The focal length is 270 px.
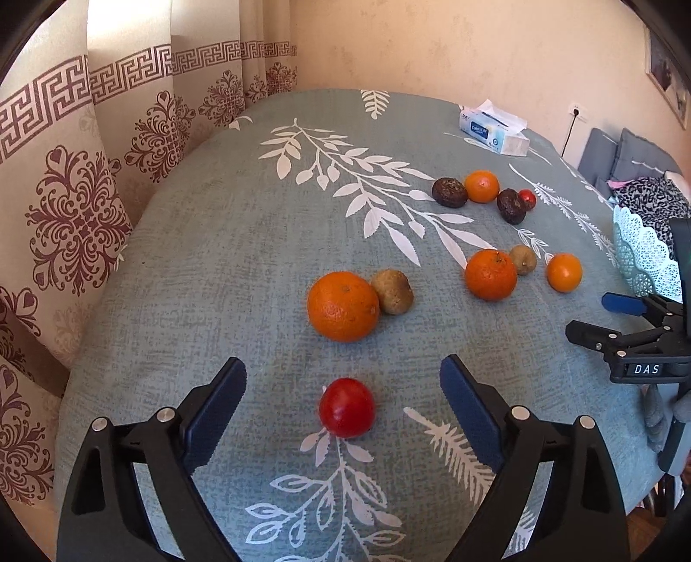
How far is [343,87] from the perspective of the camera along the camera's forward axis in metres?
0.927

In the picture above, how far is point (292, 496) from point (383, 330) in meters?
0.106

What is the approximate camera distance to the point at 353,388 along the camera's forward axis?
113mm

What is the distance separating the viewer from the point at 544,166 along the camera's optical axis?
37.9 centimetres

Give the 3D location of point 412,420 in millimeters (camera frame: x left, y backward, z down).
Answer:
(-37, -124, 71)

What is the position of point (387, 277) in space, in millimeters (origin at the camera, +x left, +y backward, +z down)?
(-26, -154, -4)

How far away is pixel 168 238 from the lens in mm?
181

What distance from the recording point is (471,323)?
16.1cm

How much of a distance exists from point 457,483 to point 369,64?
1281 millimetres

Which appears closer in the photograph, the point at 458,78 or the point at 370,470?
the point at 370,470

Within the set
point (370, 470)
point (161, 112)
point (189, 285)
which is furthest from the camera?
point (161, 112)

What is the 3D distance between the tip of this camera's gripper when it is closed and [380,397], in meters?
0.032

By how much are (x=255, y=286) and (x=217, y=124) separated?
483 millimetres

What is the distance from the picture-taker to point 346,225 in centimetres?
21.9

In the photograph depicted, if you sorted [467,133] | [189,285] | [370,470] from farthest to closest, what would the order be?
[467,133] → [189,285] → [370,470]

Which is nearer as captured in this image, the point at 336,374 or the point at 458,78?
the point at 336,374

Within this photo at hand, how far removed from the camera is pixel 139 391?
11.5cm

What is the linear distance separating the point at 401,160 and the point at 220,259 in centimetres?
25.2

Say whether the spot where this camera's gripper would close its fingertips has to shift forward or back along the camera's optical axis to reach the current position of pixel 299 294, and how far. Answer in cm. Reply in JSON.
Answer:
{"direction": "forward", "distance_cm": 3.8}

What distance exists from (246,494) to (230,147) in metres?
0.370

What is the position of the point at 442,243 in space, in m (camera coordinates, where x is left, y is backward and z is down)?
(-0.084, -0.211, -0.036)

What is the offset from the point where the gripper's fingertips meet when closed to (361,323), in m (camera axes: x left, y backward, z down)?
(-0.010, -0.004, -0.015)

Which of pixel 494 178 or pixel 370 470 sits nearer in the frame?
pixel 370 470

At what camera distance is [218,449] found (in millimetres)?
103

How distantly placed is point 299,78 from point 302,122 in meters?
0.811

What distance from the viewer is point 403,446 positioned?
0.114 meters

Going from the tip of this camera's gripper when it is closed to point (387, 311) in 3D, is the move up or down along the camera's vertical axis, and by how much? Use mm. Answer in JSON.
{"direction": "up", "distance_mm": 19}
